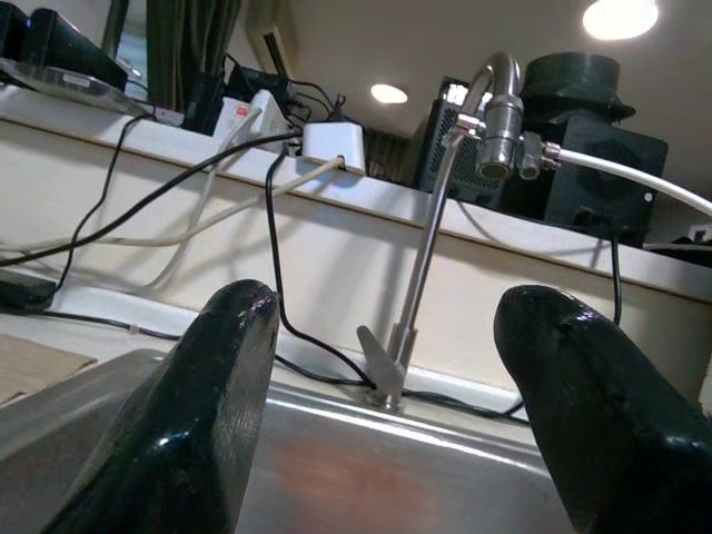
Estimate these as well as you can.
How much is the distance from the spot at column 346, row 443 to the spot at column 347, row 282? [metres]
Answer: Roughly 0.184 m in a straight line.
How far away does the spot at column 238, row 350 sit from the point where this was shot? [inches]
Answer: The camera is 2.8 in from the spot at column 238, row 350.
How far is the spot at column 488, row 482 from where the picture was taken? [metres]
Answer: It's roughly 0.427 m from the lens.
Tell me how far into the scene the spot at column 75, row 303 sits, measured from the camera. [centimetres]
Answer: It's about 51.0 cm away.
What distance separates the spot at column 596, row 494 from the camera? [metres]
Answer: Depth: 0.067 m.
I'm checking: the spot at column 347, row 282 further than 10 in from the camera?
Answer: yep
